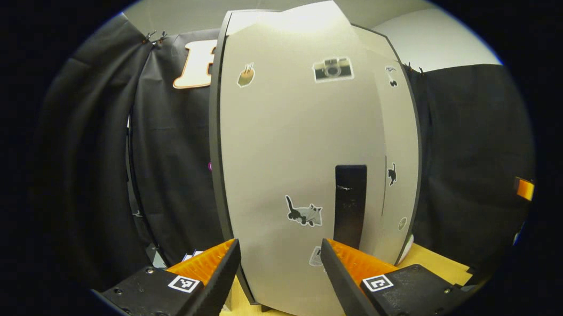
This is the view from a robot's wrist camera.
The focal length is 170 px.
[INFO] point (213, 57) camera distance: 565mm.
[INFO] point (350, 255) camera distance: 102mm.
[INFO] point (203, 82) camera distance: 559mm.
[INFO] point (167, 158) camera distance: 556mm.
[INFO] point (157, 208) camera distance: 524mm.
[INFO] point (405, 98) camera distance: 329mm.
